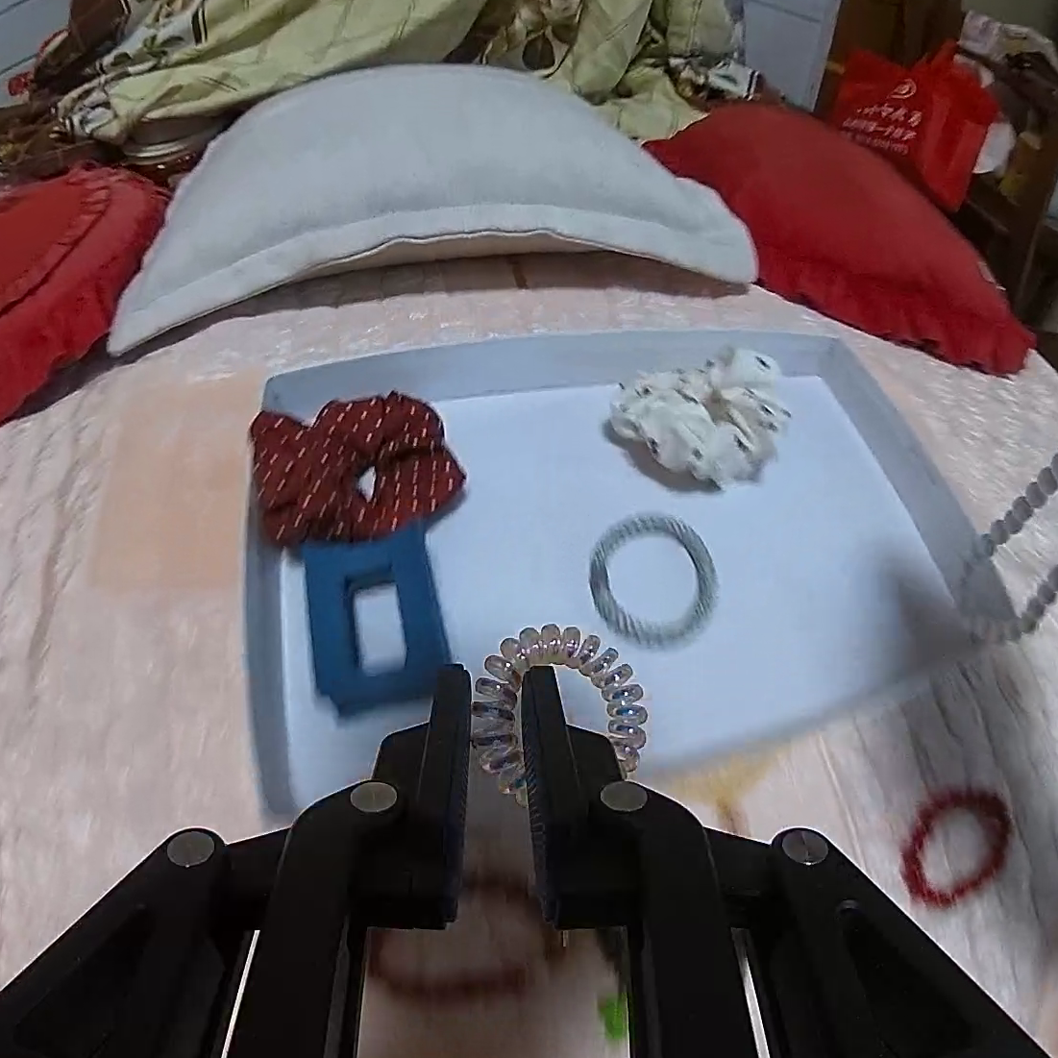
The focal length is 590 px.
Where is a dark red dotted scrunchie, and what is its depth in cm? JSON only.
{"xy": [356, 474], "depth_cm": 24.9}
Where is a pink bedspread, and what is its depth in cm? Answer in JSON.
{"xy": [66, 683], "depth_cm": 20.6}
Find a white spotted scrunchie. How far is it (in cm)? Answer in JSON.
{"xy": [701, 424], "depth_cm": 24.7}
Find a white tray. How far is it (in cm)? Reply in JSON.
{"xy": [865, 514], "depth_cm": 27.1}
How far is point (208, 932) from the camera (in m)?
0.054
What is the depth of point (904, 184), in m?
0.377
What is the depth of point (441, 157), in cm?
30.0
